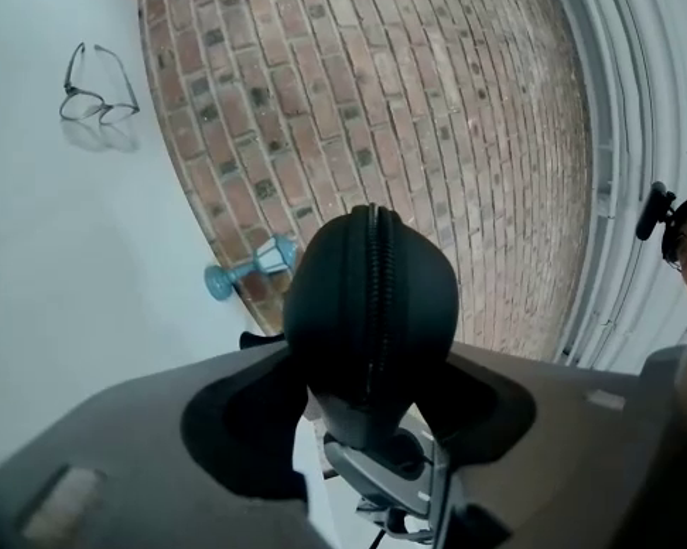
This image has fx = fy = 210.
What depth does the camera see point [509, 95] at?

411 millimeters

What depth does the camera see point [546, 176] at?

581 millimeters

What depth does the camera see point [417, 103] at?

391 millimeters

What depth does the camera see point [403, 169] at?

460 millimeters

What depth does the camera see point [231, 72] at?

286 millimeters

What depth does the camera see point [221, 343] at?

359 millimeters

